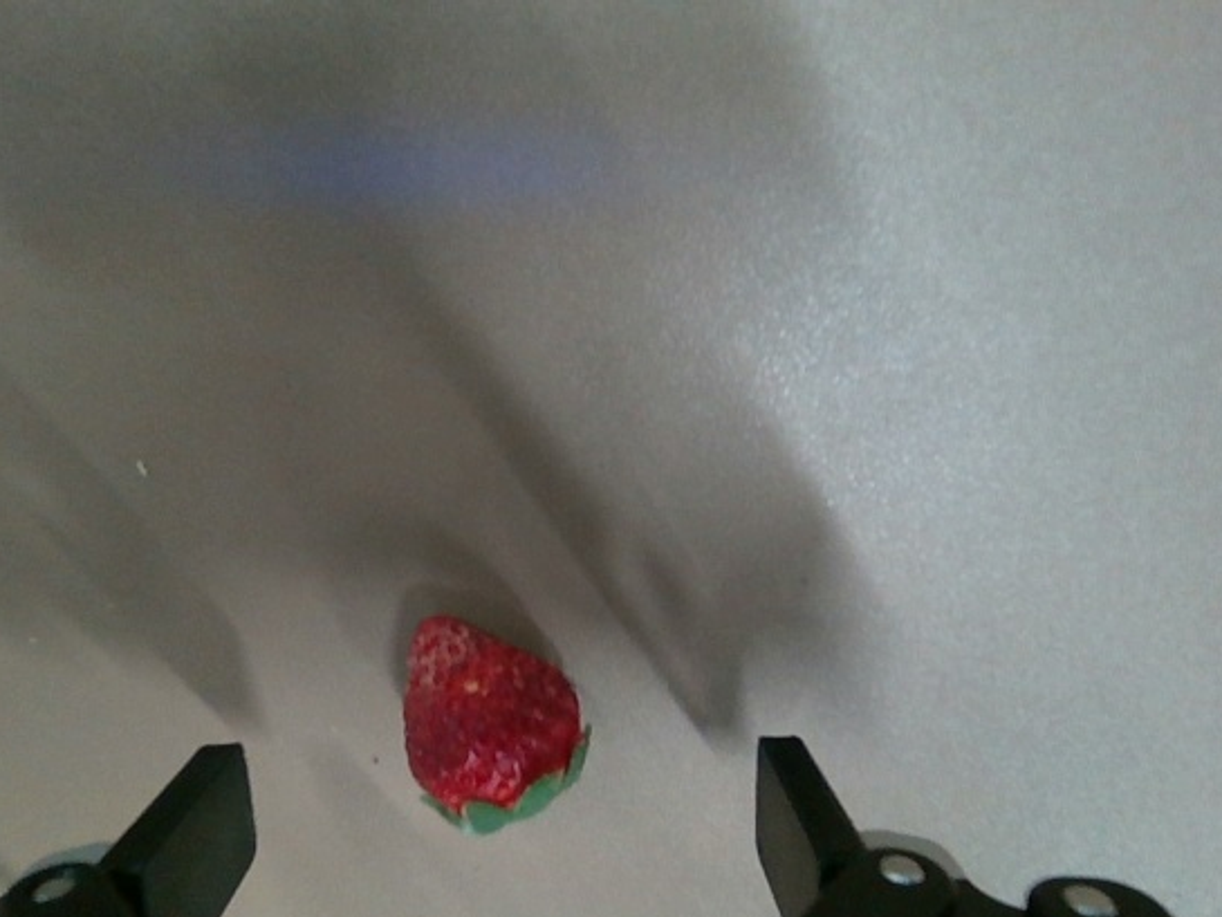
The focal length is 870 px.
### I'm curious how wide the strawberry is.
My estimate is 1.3 inches.

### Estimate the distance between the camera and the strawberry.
Approximately 5.7 inches.

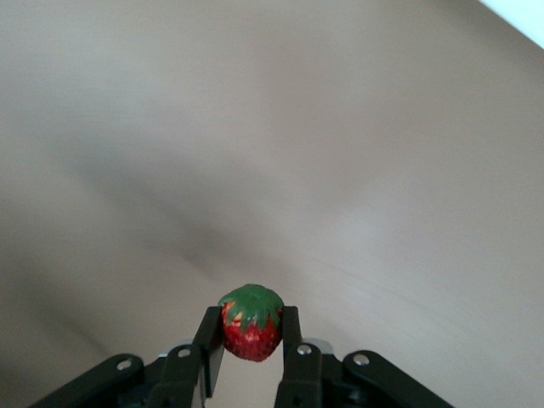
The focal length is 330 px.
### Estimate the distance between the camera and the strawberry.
Approximately 5.5 inches.

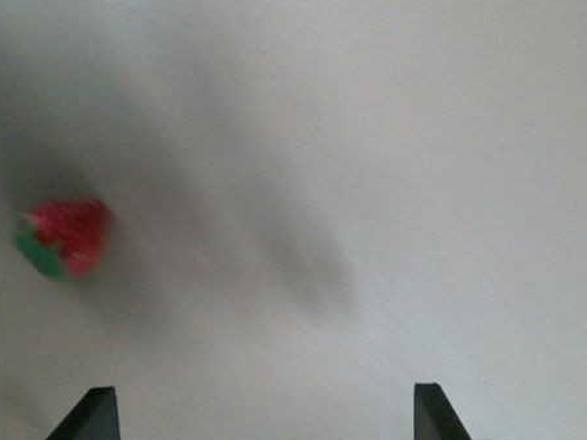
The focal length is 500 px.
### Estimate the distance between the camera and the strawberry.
Approximately 7.5 inches.

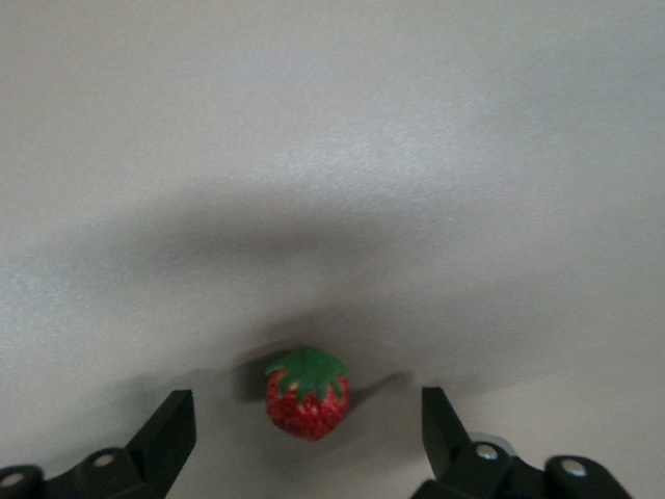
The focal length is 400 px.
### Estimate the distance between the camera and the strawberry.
Approximately 5.6 inches.

